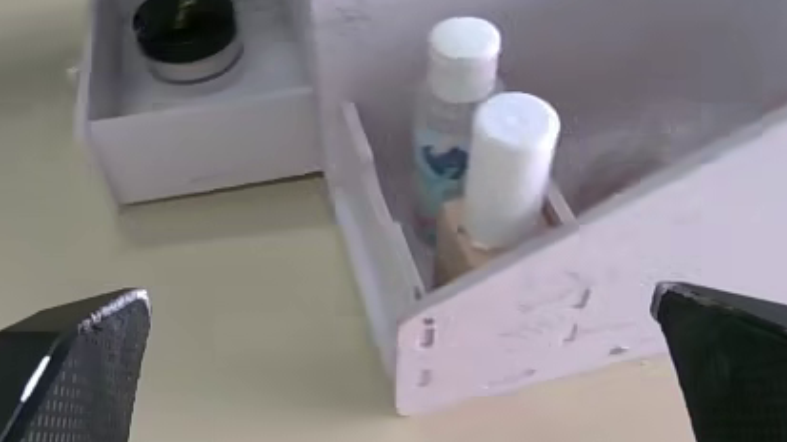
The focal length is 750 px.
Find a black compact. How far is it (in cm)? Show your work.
Position in the image: (185, 27)
Endpoints: (138, 44), (235, 24)
Size in the image = √((235 − 138)² + (44 − 24)²) = 99 px
Real size ≈ 4.9 cm
Depth = focal length × real size / size in the image = 750 × 4.9 / 99 = 37.1 cm
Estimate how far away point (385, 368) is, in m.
0.297
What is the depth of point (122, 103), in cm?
37.7
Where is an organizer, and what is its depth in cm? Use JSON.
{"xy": [719, 160], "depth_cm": 20.6}
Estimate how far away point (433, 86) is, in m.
0.255
